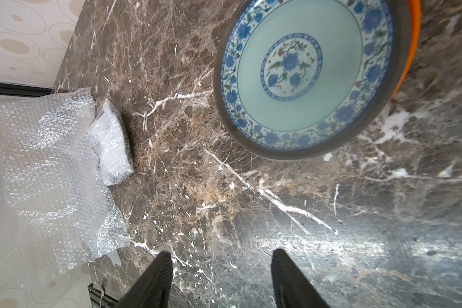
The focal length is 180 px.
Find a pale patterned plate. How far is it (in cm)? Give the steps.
Position in the image: (305, 63)
Opposite edges: (214, 75), (400, 75)
Size in the image = 400 − 214 = 186 px
True size ≈ 15.0 cm
Distance from the camera = focal length × true size ÷ size in the image = 180 × 15.0 ÷ 186 = 14.5 cm
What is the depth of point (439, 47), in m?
0.119
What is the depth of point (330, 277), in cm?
17.7
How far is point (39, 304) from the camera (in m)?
0.610
